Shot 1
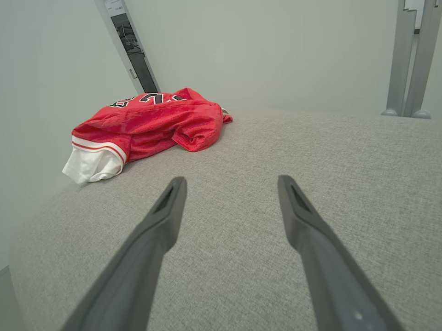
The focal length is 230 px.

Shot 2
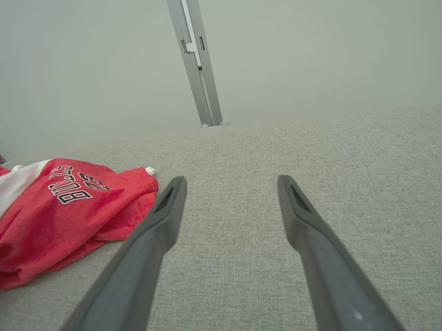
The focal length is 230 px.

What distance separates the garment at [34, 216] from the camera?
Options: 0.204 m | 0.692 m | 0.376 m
0.204 m
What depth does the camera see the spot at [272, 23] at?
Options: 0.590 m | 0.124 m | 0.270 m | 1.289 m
0.590 m
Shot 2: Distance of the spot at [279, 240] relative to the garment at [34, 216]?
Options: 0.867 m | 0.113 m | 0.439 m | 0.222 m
0.222 m
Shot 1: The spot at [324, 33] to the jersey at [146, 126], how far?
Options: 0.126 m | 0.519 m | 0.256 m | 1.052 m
0.519 m
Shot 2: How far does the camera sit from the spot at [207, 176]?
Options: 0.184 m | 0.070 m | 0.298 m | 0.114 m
0.298 m
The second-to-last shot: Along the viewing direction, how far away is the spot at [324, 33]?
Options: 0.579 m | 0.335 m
0.579 m
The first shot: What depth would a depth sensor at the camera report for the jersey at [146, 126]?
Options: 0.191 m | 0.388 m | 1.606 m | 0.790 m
0.388 m
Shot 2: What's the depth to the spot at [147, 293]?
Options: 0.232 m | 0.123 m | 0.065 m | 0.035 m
0.065 m
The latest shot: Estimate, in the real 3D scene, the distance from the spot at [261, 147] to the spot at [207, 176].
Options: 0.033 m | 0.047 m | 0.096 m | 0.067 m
0.096 m
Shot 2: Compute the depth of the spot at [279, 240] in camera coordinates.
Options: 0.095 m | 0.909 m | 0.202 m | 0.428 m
0.202 m
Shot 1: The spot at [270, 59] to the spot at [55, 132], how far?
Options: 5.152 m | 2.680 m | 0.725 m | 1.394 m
0.725 m
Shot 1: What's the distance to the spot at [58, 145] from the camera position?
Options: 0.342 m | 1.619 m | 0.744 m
0.744 m
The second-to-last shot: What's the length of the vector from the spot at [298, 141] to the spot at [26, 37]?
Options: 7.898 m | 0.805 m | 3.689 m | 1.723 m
0.805 m
